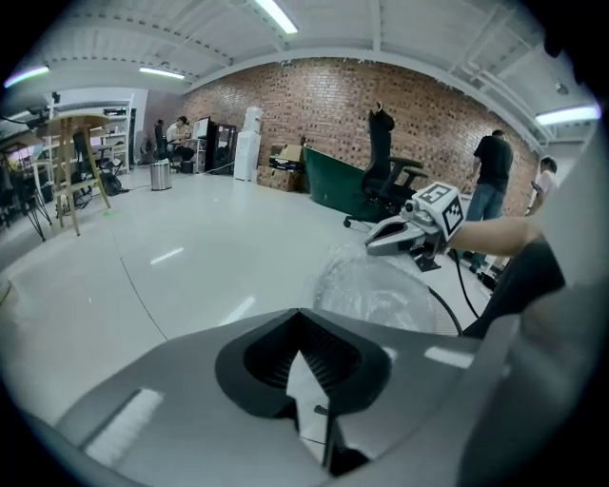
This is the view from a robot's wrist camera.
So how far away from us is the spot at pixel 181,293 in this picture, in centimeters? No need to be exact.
Approx. 36 cm
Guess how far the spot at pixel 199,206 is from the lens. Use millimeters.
Approx. 978 mm
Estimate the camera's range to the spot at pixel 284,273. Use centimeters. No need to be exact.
Approx. 55 cm
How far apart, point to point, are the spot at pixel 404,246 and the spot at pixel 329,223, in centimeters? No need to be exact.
Approx. 102 cm
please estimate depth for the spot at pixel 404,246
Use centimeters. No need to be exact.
Approx. 21 cm
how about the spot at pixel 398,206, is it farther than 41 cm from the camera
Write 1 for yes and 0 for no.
1
